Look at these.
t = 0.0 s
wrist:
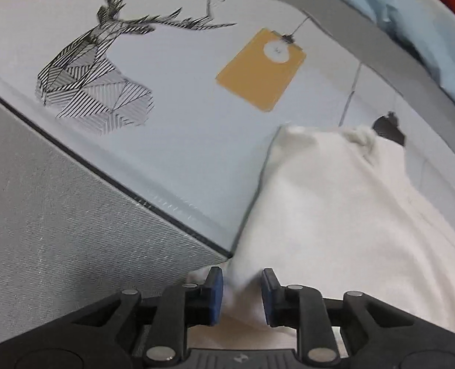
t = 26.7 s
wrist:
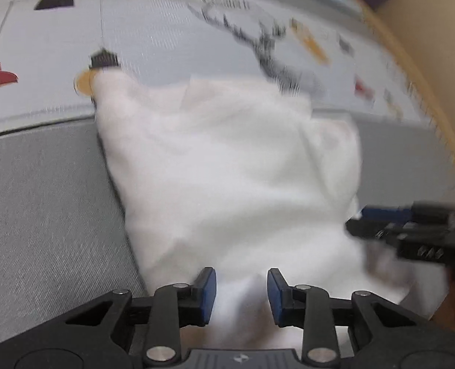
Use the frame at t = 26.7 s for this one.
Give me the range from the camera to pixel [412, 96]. Approximately 0.66m
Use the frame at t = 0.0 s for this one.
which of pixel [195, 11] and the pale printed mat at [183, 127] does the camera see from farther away Pixel [195, 11]
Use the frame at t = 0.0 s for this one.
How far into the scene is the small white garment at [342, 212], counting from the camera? Approximately 0.21m
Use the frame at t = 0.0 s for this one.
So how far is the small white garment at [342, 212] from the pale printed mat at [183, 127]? Approximately 0.15m
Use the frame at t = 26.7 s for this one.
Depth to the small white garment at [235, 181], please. Approximately 0.18m
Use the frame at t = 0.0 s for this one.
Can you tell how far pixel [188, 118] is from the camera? Approximately 0.22m
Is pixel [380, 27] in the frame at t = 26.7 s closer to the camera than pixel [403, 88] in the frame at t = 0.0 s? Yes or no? No
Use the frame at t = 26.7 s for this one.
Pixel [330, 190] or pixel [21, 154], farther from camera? Pixel [330, 190]
